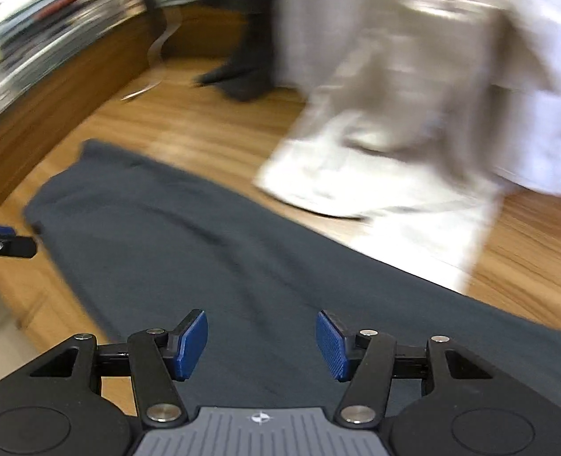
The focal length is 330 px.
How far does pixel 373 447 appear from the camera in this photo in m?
0.05

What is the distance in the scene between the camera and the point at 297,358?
0.26 m

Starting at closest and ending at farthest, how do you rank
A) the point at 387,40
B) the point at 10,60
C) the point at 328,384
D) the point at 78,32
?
the point at 328,384
the point at 387,40
the point at 10,60
the point at 78,32

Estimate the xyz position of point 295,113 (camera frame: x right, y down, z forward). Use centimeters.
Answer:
(2.3, -16.6, 46.9)

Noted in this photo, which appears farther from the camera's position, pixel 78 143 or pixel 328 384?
pixel 78 143

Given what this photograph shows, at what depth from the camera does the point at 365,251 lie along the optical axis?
320mm

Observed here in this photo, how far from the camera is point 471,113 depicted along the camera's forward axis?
33.2 cm

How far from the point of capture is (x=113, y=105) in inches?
22.85

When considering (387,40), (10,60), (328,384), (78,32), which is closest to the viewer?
(328,384)

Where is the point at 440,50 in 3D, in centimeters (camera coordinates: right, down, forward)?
(15.8, -17.4, 26.9)

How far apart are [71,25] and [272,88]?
410 mm

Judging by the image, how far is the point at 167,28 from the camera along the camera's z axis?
0.61m

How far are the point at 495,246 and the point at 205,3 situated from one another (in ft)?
1.59

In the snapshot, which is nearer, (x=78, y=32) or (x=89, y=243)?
(x=89, y=243)

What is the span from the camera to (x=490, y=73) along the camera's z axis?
0.27m

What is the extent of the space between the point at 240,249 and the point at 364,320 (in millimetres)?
132

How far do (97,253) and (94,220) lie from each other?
5.7 centimetres

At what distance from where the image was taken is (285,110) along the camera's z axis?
0.47 meters

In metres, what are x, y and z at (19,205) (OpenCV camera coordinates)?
(-0.441, -0.044, 0.445)

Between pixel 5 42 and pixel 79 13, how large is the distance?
16.0 centimetres

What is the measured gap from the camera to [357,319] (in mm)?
273

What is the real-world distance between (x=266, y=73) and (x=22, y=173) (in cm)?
47.5

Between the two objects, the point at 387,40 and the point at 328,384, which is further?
the point at 387,40
